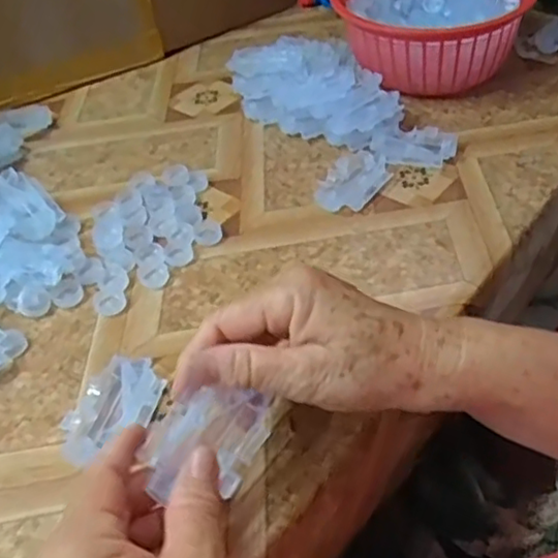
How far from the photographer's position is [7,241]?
50.4cm

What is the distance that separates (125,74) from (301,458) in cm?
52.4

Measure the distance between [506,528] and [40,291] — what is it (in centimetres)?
37.0

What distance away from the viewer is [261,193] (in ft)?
1.821

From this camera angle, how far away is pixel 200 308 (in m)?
0.463

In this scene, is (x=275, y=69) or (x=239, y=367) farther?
(x=275, y=69)

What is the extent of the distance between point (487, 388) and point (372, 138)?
321 mm

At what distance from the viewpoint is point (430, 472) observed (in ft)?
1.905

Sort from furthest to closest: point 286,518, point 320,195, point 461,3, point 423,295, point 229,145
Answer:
point 461,3, point 229,145, point 320,195, point 423,295, point 286,518

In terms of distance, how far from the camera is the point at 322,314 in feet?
1.039

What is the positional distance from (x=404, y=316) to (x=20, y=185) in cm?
35.4

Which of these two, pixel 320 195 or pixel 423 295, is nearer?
pixel 423 295

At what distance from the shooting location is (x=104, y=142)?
64.1 centimetres

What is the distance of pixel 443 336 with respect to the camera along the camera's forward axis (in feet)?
1.056

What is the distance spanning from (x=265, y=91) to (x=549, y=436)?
0.432 m

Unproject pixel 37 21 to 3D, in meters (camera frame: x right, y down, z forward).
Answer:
(-0.239, -0.257, 0.698)

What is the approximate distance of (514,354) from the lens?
0.318m

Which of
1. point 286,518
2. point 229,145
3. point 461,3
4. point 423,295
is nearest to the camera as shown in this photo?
point 286,518

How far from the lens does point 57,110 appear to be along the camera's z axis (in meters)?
0.692

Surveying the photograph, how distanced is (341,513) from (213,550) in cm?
12.4

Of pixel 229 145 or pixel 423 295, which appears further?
pixel 229 145

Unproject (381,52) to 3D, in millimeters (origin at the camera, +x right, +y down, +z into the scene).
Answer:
(96, -212, 628)

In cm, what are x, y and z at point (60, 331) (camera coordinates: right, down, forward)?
(-14.2, 3.4, 46.3)
